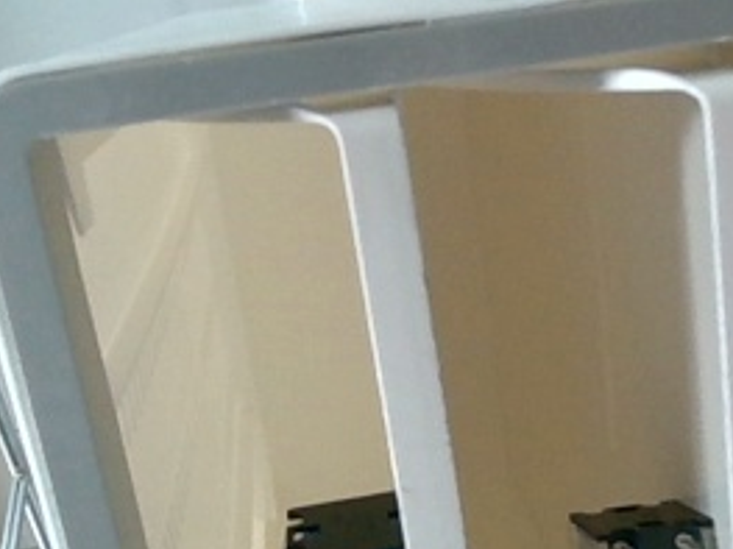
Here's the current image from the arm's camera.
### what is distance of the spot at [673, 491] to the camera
Around 11 in

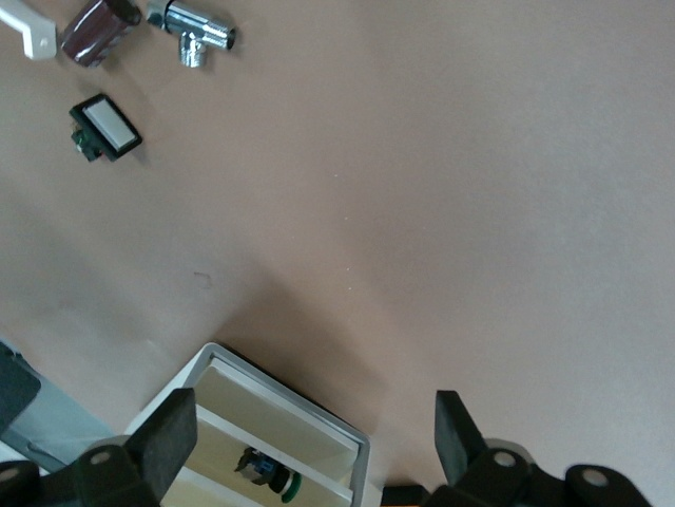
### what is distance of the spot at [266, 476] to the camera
Around 19 in

